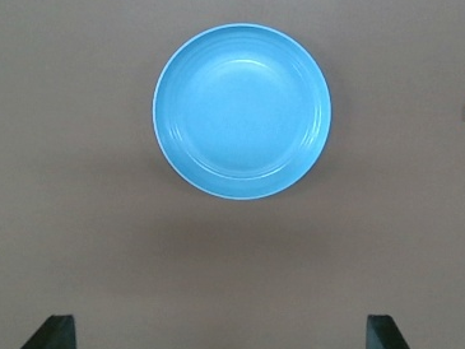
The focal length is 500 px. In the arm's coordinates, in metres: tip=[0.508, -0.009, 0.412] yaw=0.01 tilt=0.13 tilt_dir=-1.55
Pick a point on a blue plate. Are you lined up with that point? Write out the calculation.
Blue plate: pixel (242, 107)
Where the gripper would land: (244, 116)
Gap right in the picture: about -0.001 m
Gap up in the picture: about 0.010 m
Picture right, in the arm's axes = (cos(yaw), sin(yaw)) = (cos(0.01), sin(0.01)) = (1.000, 0.010)
Picture up, in the arm's axes = (-sin(yaw), cos(yaw)) = (-0.010, 1.000)
Move = gap right * picture right + gap up * picture up = -0.001 * (1.000, 0.010) + 0.010 * (-0.010, 1.000) = (-0.001, 0.010) m
Goal = tip + move = (0.508, -0.009) + (-0.001, 0.010) = (0.507, 0.001) m
Distance to move = sqrt((-0.001)^2 + 0.010^2) = 0.010 m
Lined up (within 0.02 m)? 0.010 < 0.02, so yes
